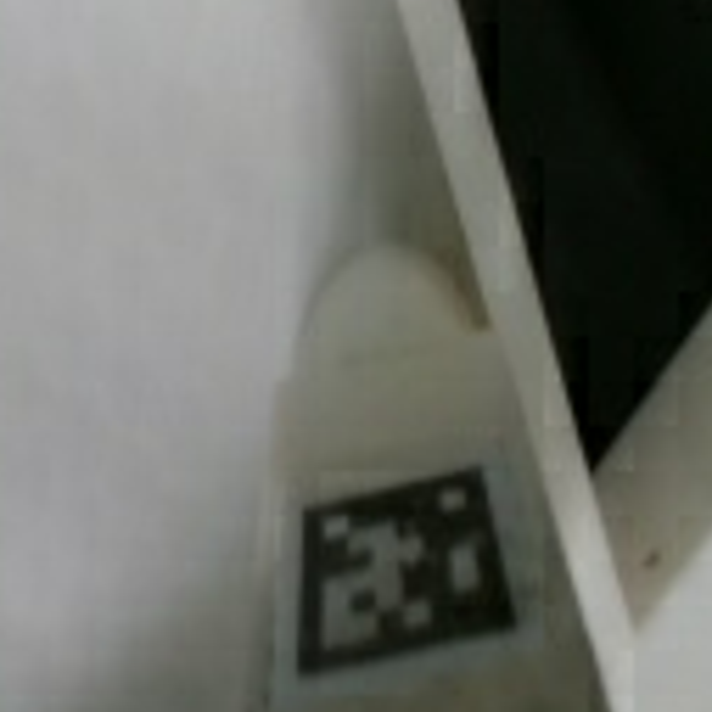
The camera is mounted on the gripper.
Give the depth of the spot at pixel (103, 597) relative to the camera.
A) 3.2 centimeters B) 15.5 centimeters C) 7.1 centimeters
B)

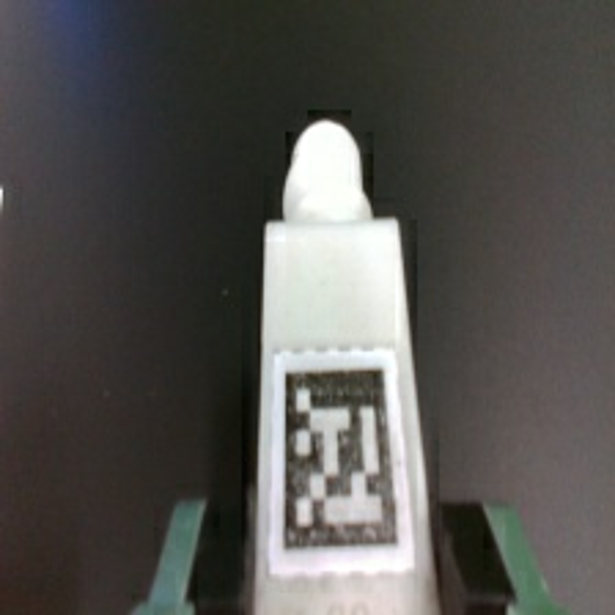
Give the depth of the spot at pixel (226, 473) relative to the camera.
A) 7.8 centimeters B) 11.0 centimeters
B)

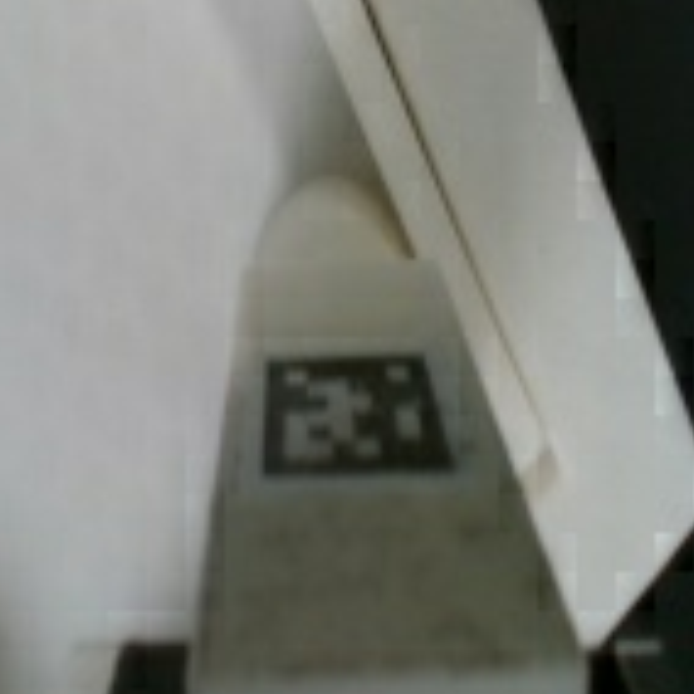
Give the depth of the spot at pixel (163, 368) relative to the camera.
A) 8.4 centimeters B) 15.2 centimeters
B)

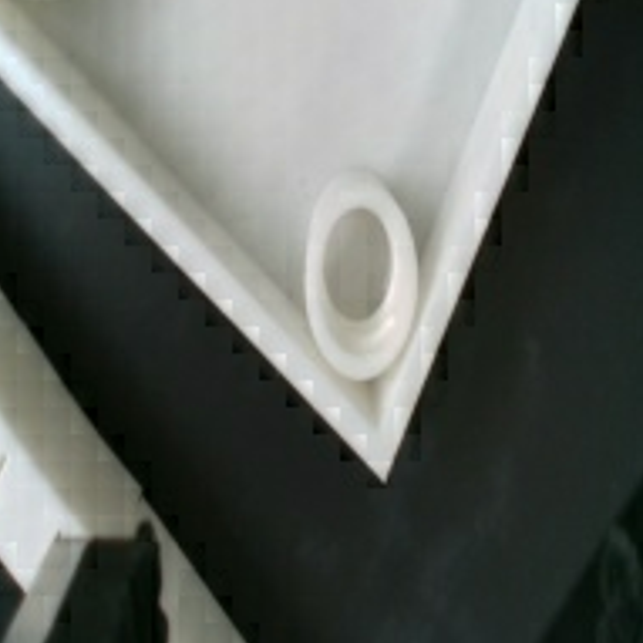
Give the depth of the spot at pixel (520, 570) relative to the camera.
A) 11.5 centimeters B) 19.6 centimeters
B)

